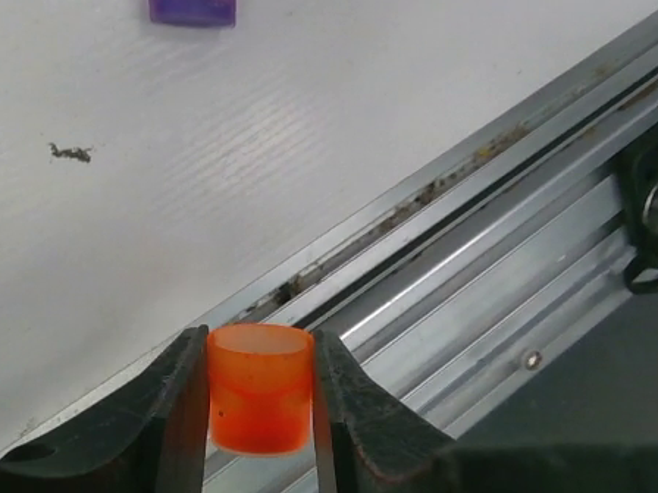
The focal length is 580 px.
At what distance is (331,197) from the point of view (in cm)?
21.9

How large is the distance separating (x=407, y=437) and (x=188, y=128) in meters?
0.14

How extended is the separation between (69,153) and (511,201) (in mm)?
186

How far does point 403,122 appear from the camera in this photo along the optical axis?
22.6 centimetres

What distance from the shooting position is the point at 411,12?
21.6 centimetres

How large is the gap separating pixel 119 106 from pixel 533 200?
184 mm

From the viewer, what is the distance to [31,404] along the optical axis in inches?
7.19

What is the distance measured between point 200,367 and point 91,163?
9.2 cm

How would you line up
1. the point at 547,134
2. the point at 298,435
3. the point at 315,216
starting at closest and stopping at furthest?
the point at 298,435 → the point at 315,216 → the point at 547,134

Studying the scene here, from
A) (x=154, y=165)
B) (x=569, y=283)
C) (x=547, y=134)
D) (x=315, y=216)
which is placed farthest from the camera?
(x=569, y=283)

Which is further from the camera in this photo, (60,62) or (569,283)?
(569,283)

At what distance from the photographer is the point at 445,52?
22.7 centimetres

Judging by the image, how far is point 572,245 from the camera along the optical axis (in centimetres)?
28.7

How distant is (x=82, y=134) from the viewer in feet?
0.57

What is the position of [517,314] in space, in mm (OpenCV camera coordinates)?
(89, 33, 278)

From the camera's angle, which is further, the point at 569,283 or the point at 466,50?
the point at 569,283

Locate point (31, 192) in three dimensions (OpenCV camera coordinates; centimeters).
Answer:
(-9.1, -1.6, 16.9)

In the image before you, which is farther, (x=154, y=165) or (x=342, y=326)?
(x=342, y=326)

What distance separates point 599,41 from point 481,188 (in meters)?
0.08

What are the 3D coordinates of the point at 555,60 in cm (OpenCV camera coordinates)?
(9.5, -7.8, 25.4)

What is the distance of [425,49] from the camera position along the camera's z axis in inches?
8.76

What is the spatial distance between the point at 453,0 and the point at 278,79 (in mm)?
77

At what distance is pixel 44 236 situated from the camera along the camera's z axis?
17.4 cm
